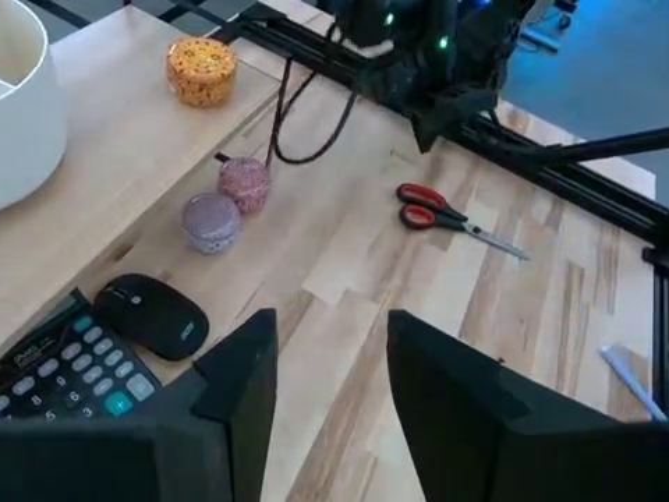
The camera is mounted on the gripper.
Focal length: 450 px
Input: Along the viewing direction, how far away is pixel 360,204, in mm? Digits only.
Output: 613
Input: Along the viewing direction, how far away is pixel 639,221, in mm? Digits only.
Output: 758
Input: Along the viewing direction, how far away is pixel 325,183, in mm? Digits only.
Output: 620
